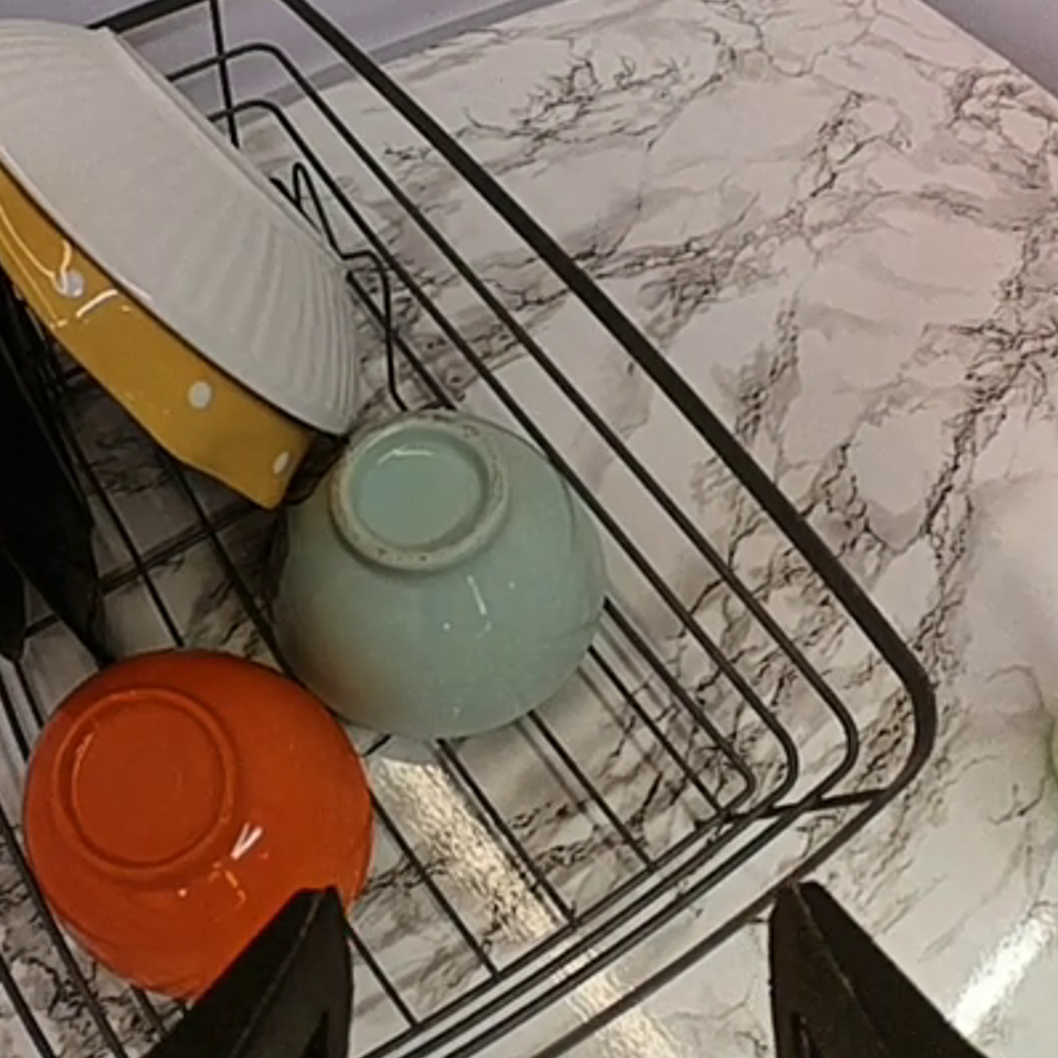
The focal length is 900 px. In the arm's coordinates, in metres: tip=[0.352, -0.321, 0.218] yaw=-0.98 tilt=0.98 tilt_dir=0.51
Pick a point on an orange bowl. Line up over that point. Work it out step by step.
Orange bowl: at (195, 785)
Going straight down, the gripper lands at: (493, 956)
Offset right in the image ≈ -0.084 m
Offset up in the image ≈ 0.041 m
Image right, in the arm's axes = (cos(yaw), sin(yaw)) = (cos(-0.98), sin(-0.98)) = (0.557, -0.830)
Image up, in the arm's axes = (-sin(yaw), cos(yaw)) = (0.830, 0.557)
Move = offset right × image right + offset up × image up = -0.084 × (0.557, -0.830) + 0.041 × (0.830, 0.557) = (-0.013, 0.093) m
New position = tip + move = (0.352, -0.321) + (-0.013, 0.093) = (0.339, -0.228) m
Distance to move = √((-0.013)² + 0.093²) = 0.094 m
Lined up before the move (within 0.02 m)? 0.094 ≥ 0.02, so no
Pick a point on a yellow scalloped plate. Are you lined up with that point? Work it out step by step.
Yellow scalloped plate: at (190, 405)
Going straight down, the gripper lands at: (493, 956)
Offset right in the image ≈ -0.086 m
Offset up in the image ≈ 0.128 m
Image right, in the arm's axes = (cos(yaw), sin(yaw)) = (cos(-0.98), sin(-0.98)) = (0.557, -0.830)
Image up, in the arm's axes = (-sin(yaw), cos(yaw)) = (0.830, 0.557)
Move = offset right × image right + offset up × image up = -0.086 × (0.557, -0.830) + 0.128 × (0.830, 0.557) = (0.058, 0.143) m
New position = tip + move = (0.352, -0.321) + (0.058, 0.143) = (0.410, -0.178) m
Distance to move = √(0.058² + 0.143²) = 0.154 m
Lined up (within 0.02 m)? 0.154 ≥ 0.02, so no
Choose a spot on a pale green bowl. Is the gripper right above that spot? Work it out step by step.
Pale green bowl: at (442, 580)
Going straight down, the gripper lands at: (493, 956)
Offset right in the image ≈ -0.019 m
Offset up in the image ≈ 0.104 m
Image right, in the arm's axes = (cos(yaw), sin(yaw)) = (cos(-0.98), sin(-0.98)) = (0.557, -0.830)
Image up, in the arm's axes = (-sin(yaw), cos(yaw)) = (0.830, 0.557)
Move = offset right × image right + offset up × image up = -0.019 × (0.557, -0.830) + 0.104 × (0.830, 0.557) = (0.076, 0.074) m
New position = tip + move = (0.352, -0.321) + (0.076, 0.074) = (0.428, -0.247) m
Distance to move = √(0.076² + 0.074²) = 0.106 m
Lined up (within 0.02 m)? 0.106 ≥ 0.02, so no
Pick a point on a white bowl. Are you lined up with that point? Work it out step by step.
White bowl: at (99, 139)
Going straight down, the gripper lands at: (493, 956)
Offset right in the image ≈ -0.114 m
Offset up in the image ≈ 0.176 m
Image right, in the arm's axes = (cos(yaw), sin(yaw)) = (cos(-0.98), sin(-0.98)) = (0.557, -0.830)
Image up, in the arm's axes = (-sin(yaw), cos(yaw)) = (0.830, 0.557)
Move = offset right × image right + offset up × image up = -0.114 × (0.557, -0.830) + 0.176 × (0.830, 0.557) = (0.083, 0.193) m
New position = tip + move = (0.352, -0.321) + (0.083, 0.193) = (0.435, -0.128) m
Distance to move = √(0.083² + 0.193²) = 0.210 m
Lined up (within 0.02 m)? 0.210 ≥ 0.02, so no
